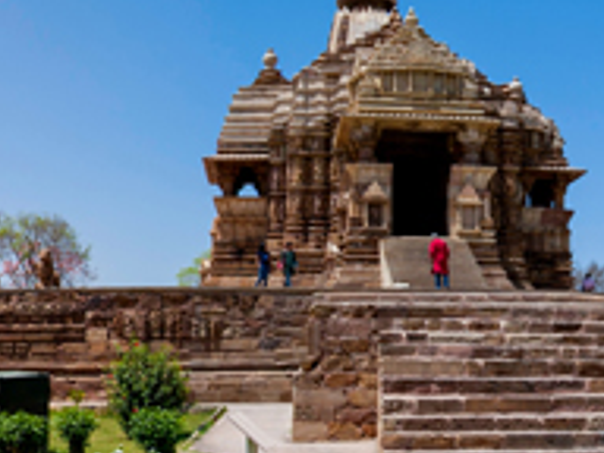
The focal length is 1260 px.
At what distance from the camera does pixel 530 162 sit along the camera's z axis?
96.2 feet

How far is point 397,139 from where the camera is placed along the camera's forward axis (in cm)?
2513

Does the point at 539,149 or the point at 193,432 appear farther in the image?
the point at 539,149

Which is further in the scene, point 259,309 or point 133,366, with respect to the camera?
point 259,309

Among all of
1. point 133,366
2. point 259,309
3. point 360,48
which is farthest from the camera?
point 360,48

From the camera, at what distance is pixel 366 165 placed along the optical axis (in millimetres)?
22862

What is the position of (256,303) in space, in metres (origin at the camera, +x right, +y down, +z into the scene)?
(-0.79, 1.26, 20.81)

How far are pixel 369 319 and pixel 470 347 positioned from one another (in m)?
1.18

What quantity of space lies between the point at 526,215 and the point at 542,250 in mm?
838

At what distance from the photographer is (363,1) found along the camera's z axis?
33735 millimetres

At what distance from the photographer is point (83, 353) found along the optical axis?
20.8 meters

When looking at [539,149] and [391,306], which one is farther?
[539,149]

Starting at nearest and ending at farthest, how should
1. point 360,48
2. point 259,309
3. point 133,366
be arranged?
point 133,366
point 259,309
point 360,48

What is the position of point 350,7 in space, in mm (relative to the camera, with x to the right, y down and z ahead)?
(1257, -5893, 33865)

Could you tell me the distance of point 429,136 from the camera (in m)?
24.9

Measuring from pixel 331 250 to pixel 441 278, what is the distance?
14.9ft

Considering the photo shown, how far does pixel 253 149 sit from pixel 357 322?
14403 millimetres

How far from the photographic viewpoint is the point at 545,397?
13578mm

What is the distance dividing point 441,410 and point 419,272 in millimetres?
7296

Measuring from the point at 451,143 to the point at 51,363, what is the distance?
8.37 m

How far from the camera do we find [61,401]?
65.8 feet

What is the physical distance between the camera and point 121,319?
2071cm

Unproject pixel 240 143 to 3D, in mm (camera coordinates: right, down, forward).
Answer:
(-1448, -1918, 28760)
